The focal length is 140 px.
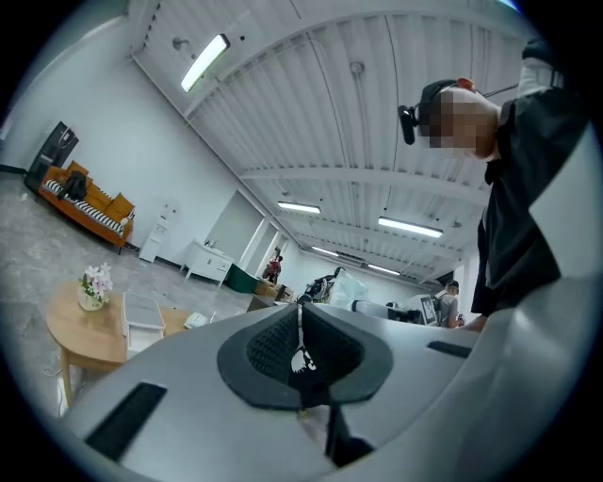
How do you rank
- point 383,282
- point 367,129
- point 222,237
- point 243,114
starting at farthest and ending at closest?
point 383,282 > point 222,237 > point 243,114 > point 367,129

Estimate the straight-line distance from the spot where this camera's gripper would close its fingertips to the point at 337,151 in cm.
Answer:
236.4

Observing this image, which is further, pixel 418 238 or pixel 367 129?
pixel 418 238

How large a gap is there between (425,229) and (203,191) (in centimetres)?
469.3

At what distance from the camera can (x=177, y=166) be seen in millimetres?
2267

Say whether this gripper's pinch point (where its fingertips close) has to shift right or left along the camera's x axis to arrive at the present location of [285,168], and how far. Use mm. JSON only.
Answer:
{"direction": "left", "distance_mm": 302}

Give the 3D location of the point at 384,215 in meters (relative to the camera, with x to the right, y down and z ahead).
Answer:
(1.836, -0.474, 2.802)

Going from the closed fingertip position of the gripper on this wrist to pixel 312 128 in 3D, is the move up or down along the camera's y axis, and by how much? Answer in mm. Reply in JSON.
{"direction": "up", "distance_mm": 1618}

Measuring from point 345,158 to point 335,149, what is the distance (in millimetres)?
207

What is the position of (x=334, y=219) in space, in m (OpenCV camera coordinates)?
(0.969, -0.493, 3.993)

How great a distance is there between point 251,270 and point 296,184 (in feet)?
11.646

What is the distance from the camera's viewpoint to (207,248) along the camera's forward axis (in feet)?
9.442

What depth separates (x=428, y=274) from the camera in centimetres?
370.7

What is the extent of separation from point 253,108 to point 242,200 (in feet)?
8.931

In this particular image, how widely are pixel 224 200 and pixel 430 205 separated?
459.0 centimetres

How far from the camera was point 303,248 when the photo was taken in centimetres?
570.2

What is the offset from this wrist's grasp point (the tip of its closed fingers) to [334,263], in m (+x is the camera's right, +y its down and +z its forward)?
(1.253, 0.926, 5.059)

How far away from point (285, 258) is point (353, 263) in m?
2.706

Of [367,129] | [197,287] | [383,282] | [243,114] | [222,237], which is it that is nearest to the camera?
[367,129]

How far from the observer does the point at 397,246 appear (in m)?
3.640

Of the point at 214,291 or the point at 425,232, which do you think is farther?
the point at 214,291

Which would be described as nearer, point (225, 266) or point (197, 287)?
point (197, 287)

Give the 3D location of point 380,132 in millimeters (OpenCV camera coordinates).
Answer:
(996, -1307, 1396)

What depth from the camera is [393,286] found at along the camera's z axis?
4693mm

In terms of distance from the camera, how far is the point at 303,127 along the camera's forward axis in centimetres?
178.7

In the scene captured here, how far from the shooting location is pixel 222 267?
3317mm

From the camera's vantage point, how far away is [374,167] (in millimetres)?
1905
